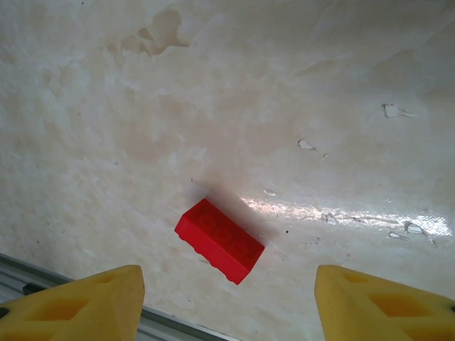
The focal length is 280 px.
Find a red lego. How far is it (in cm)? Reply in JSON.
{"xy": [215, 237], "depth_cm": 20.4}
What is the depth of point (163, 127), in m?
0.227
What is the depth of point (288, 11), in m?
0.159
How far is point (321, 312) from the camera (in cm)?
8.9
